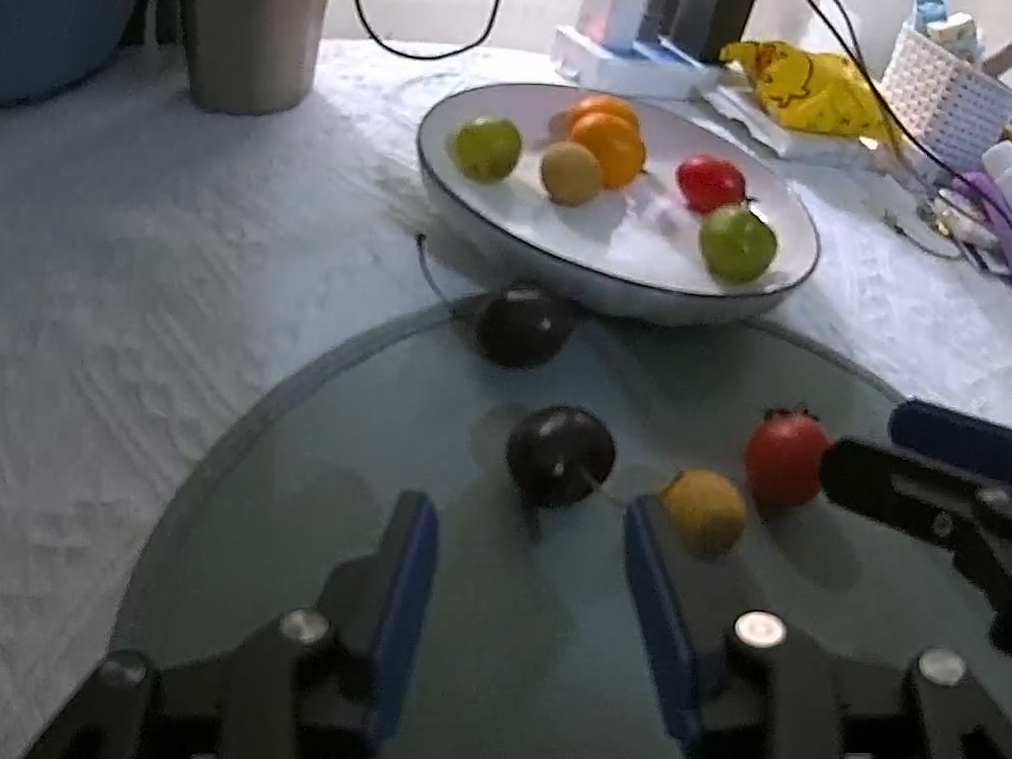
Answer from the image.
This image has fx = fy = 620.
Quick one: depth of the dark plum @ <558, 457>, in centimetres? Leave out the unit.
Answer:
14.9
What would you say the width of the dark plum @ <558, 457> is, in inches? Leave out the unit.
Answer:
1.1
